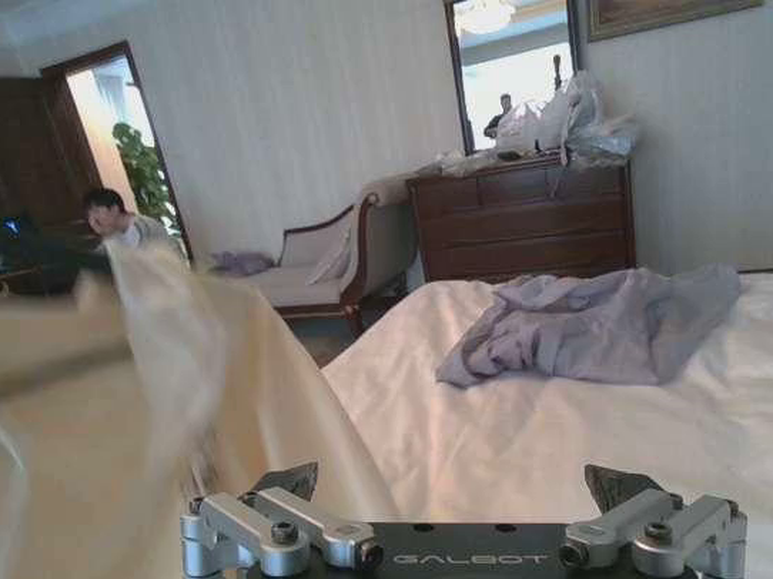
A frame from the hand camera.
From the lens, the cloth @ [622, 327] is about 96 centimetres away.
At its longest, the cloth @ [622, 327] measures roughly 47 centimetres.
